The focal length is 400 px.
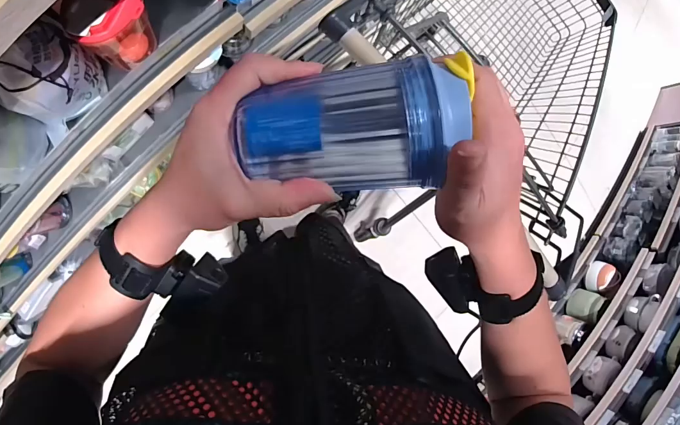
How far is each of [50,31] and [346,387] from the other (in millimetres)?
389

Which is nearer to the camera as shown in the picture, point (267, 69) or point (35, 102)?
point (267, 69)

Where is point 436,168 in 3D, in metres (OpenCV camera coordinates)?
(0.057, -0.025, 0.226)

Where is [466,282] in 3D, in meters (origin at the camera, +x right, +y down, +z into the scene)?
(0.114, 0.063, 0.340)

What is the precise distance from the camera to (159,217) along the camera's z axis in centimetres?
25.2

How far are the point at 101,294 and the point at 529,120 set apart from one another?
3.370 ft

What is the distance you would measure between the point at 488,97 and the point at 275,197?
0.150 meters

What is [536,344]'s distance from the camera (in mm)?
320

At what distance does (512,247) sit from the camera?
0.926 ft

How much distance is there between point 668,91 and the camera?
1.707m

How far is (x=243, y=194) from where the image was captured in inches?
9.09

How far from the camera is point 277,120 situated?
229mm

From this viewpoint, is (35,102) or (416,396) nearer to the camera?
(416,396)

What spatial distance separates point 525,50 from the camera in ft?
3.429

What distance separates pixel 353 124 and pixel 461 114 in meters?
0.072

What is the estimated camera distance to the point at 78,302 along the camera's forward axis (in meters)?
0.263

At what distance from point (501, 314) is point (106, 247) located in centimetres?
32.4

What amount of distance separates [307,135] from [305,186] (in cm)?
3.1

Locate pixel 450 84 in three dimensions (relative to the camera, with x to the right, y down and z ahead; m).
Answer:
(0.065, -0.072, 0.215)

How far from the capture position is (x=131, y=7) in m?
0.295
